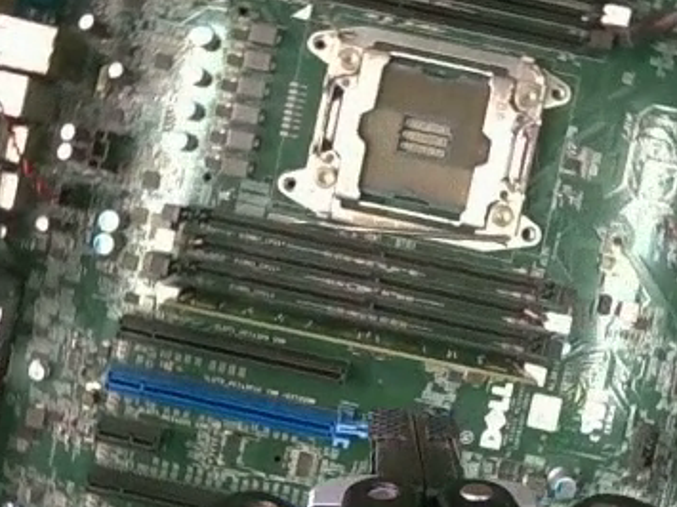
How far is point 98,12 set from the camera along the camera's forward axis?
0.957 feet

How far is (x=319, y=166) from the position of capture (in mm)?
287

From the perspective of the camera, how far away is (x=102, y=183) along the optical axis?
298 millimetres

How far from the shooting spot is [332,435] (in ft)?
0.954

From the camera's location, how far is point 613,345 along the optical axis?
0.961 feet

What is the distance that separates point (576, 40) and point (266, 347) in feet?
0.553

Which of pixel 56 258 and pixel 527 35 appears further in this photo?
pixel 56 258

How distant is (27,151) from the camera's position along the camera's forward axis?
0.943 feet

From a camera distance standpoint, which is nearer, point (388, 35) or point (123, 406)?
point (388, 35)

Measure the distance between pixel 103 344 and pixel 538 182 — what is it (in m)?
0.182

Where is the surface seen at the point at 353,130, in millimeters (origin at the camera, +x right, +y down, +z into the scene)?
(6, -47, 285)

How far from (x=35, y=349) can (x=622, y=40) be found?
0.836ft

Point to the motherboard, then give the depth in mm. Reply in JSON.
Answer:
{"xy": [674, 178], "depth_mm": 286}

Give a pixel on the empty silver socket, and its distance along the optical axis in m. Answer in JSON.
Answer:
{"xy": [420, 136], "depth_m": 0.287}

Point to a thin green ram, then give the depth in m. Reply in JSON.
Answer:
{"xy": [330, 330], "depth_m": 0.297}

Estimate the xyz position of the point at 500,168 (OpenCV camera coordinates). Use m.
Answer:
(0.062, -0.033, 0.285)

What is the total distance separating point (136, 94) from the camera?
0.294 metres

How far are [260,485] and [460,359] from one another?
9.3 centimetres

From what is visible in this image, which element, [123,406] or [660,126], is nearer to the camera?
[660,126]

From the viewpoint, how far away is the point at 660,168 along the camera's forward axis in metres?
0.286
